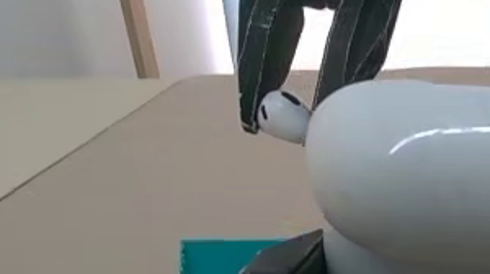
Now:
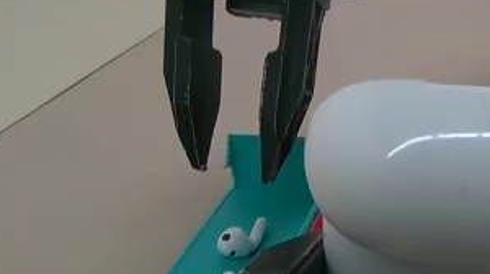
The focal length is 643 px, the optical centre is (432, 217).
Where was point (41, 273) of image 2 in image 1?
out of view
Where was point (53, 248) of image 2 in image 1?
out of view
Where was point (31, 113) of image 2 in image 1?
out of view
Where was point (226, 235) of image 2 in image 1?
out of view
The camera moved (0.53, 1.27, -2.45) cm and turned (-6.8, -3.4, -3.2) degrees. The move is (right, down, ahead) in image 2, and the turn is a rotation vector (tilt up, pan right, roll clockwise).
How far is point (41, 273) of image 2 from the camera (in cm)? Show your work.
Same point in image 1: out of view, so can't triangulate
Depth ≈ 31.3 cm
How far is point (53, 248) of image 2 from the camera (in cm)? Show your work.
Same point in image 1: out of view, so can't triangulate
Depth ≈ 33.0 cm
